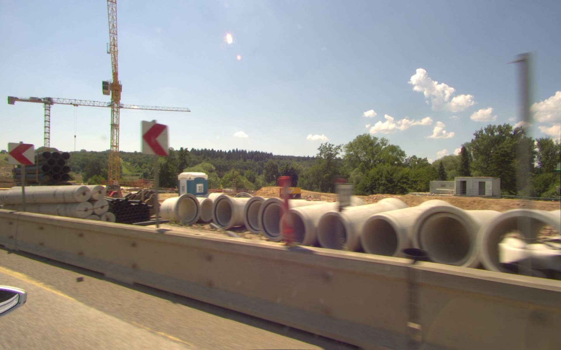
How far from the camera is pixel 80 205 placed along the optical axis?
8.31 meters

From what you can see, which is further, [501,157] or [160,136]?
[501,157]

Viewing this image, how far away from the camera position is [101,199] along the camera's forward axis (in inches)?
349

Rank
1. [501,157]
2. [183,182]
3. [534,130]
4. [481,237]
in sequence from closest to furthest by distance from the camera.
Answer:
[534,130], [481,237], [183,182], [501,157]

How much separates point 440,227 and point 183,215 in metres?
10.4

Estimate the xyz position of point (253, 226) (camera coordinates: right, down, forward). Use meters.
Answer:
(-0.99, 1.64, 10.48)

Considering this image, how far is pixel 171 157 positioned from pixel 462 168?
9098 centimetres

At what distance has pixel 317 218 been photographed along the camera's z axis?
7.80 metres

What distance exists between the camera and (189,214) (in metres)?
13.0

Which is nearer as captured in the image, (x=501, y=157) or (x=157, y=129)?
(x=157, y=129)

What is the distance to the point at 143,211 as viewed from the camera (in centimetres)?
1002

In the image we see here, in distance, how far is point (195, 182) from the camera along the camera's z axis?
14484 millimetres

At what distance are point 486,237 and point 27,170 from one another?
19.3 metres

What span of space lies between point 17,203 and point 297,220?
30.3 ft

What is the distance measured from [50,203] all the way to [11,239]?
263 centimetres

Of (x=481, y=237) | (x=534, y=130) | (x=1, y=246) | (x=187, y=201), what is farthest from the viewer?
(x=187, y=201)

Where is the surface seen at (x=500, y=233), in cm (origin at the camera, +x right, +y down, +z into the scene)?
(343, 79, 448)

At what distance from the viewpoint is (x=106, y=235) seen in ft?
15.1

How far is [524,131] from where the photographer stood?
2216 mm

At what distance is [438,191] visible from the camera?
51.1 metres

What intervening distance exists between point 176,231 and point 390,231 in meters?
5.98

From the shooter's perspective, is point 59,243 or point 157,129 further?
point 59,243

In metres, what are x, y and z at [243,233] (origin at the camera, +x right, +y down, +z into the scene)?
(-1.37, 1.86, 10.42)
